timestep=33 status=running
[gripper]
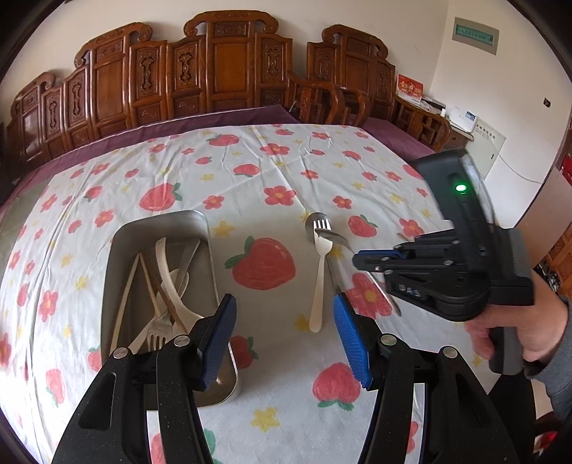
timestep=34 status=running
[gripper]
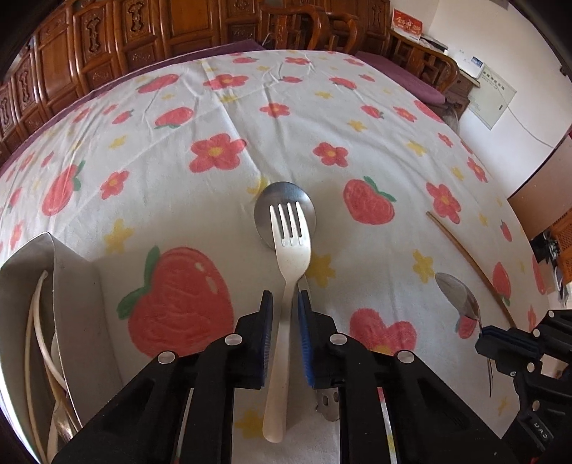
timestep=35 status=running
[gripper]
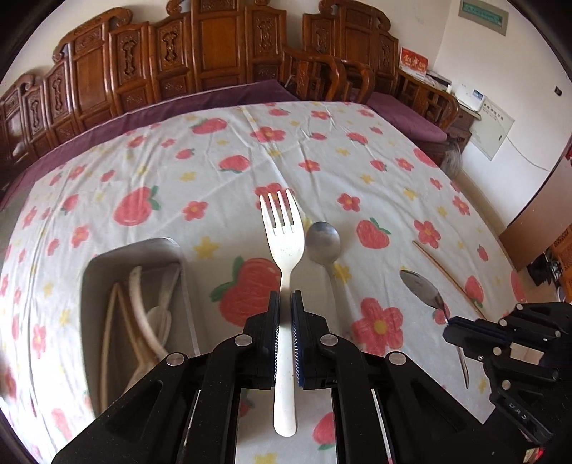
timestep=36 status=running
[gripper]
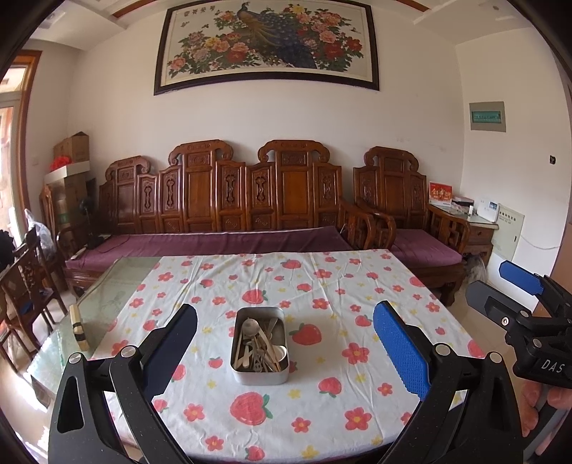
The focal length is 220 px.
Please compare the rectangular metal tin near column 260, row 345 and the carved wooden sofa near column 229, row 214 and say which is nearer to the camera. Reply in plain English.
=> Between the rectangular metal tin near column 260, row 345 and the carved wooden sofa near column 229, row 214, the one more in the foreground is the rectangular metal tin.
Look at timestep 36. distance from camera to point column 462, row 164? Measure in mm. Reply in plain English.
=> In camera coordinates, point column 462, row 164 has a depth of 1577mm.
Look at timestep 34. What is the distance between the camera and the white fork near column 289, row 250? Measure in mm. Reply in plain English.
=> The white fork near column 289, row 250 sits 137mm from the camera.
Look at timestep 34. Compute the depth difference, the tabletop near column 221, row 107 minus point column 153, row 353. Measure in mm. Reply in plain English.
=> Seen from the camera, the tabletop near column 221, row 107 lies further off than point column 153, row 353 by about 113mm.
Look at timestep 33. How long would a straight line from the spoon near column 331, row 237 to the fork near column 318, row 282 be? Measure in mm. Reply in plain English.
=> The spoon near column 331, row 237 and the fork near column 318, row 282 are 75mm apart.
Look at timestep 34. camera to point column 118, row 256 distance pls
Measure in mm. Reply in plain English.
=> Along the camera's viewing axis, point column 118, row 256 is 132mm out.
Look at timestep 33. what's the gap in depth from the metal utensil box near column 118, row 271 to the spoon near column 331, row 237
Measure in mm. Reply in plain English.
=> Depth-wise, the spoon near column 331, row 237 exceeds the metal utensil box near column 118, row 271 by 110mm.
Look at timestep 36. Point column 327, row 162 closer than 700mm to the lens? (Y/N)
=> N
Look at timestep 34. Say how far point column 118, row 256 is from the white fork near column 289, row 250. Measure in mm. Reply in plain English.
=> As the crow flies, point column 118, row 256 to the white fork near column 289, row 250 is 131mm.
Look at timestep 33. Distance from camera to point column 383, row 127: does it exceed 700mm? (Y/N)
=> Y
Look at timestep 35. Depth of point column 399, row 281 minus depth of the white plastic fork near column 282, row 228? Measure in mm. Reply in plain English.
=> Taking the white plastic fork near column 282, row 228 as the reference, point column 399, row 281 is farther away by 74mm.
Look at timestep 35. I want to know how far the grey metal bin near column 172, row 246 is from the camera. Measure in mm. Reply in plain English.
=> The grey metal bin near column 172, row 246 has a depth from the camera of 188mm.
